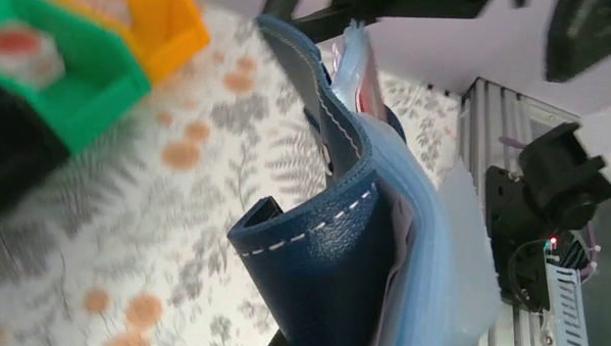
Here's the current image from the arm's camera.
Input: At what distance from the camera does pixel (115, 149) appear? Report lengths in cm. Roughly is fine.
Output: 47 centimeters
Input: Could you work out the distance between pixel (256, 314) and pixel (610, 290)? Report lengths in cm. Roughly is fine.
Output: 42 centimeters
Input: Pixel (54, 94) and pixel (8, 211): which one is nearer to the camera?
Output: pixel (8, 211)
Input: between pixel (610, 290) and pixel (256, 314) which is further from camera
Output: pixel (610, 290)
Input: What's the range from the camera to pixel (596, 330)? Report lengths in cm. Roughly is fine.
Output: 46 centimeters
